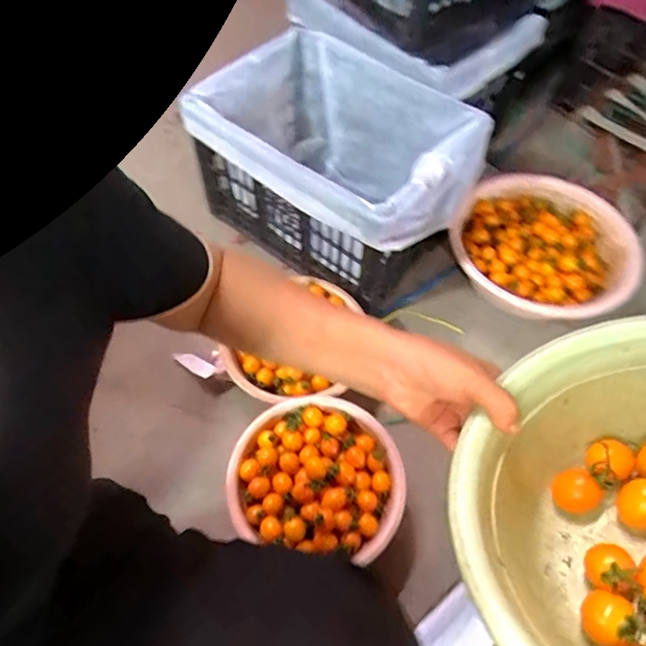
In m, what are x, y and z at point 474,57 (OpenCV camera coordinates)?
(0.305, -0.534, 0.986)

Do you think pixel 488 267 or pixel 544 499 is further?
pixel 488 267

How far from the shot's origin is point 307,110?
1159mm

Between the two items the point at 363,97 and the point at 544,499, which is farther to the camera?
the point at 363,97

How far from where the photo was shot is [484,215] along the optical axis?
1077 millimetres

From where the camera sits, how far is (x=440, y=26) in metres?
1.003

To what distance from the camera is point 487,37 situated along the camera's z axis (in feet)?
3.218

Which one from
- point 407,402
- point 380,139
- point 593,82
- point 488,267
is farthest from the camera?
point 593,82

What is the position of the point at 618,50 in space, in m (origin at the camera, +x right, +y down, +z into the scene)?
(0.702, -0.648, 1.165)

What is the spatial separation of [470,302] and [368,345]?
0.778m

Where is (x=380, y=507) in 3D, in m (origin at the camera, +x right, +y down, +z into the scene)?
(0.089, 0.282, 0.750)

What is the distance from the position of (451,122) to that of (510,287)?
335mm

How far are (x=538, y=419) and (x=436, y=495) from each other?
0.471m

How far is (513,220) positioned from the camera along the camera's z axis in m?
1.048

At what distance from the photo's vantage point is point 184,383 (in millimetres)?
951

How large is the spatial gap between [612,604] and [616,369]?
0.505 ft

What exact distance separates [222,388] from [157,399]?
121mm

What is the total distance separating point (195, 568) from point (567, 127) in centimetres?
155.6

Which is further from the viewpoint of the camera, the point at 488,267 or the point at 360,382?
the point at 488,267

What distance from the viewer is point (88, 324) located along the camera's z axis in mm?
344

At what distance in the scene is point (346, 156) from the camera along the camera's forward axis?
113.7 cm

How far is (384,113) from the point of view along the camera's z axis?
3.380 ft

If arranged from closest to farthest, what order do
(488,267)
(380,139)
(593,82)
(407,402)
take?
(407,402)
(488,267)
(380,139)
(593,82)
